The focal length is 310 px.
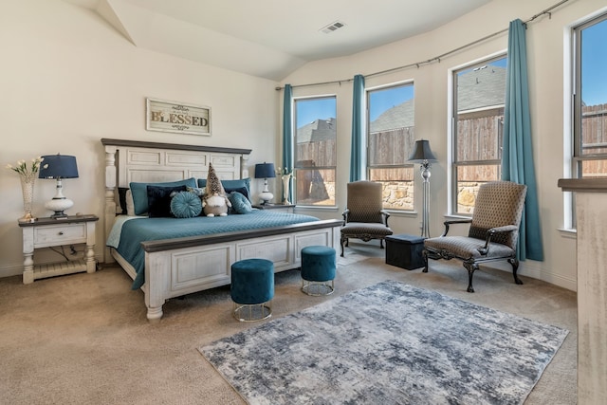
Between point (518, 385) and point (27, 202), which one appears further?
point (27, 202)

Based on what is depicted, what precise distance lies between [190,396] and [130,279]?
7.85 ft

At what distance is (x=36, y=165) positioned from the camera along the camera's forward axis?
3.58 meters

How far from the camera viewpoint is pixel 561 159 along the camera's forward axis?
328 centimetres

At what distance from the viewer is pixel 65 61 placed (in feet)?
12.8

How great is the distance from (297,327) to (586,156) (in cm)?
341

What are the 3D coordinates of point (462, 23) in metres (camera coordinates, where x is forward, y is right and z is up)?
(4.26, 2.21, 2.49)

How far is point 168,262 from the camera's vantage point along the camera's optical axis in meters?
2.55

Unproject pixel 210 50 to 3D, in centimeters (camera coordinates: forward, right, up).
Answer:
(487, -148, 241)

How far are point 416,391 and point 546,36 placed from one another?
3902mm

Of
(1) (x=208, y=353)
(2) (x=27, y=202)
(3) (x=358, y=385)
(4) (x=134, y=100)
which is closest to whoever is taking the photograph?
(3) (x=358, y=385)

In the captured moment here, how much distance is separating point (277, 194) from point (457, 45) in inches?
150

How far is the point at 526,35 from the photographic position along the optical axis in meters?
3.54

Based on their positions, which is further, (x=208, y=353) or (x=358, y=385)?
(x=208, y=353)

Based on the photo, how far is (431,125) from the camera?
4.74 metres

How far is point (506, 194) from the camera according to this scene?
354cm

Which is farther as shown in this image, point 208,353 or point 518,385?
point 208,353

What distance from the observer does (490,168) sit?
4.21m

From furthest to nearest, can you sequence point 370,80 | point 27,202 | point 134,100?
point 370,80 → point 134,100 → point 27,202

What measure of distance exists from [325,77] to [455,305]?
446cm

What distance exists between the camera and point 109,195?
416cm

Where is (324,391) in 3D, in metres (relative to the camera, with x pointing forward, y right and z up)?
(1.62, 0.11, -1.00)

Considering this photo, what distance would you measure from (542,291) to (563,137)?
5.40ft
